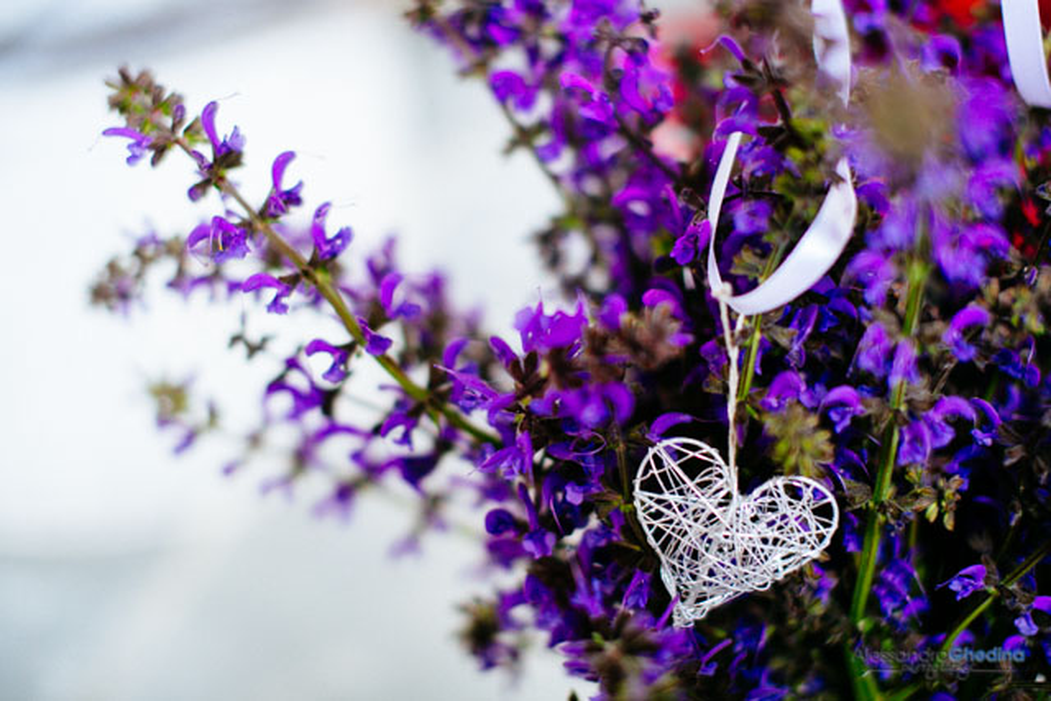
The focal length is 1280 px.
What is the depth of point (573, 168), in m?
0.507
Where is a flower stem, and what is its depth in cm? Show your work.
Position in the image: (887, 457)
Endpoints: (858, 621), (920, 263)
Size in pixels = sqrt((920 - 858)**2 + (621 - 263)**2) = 363 px
Actual size ~ 10.6 cm
Distance = focal length * actual size / size in pixels = 1280 * 10.6 / 363 = 37.4 cm
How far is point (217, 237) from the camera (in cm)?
37.6
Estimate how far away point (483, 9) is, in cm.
48.3
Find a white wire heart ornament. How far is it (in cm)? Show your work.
Position in the image: (723, 517)
Endpoints: (716, 291), (736, 596)
Size in pixels = sqrt((736 - 716)**2 + (596 - 291)**2) = 306 px
Actual size ~ 8.9 cm
Distance = focal length * actual size / size in pixels = 1280 * 8.9 / 306 = 37.2 cm
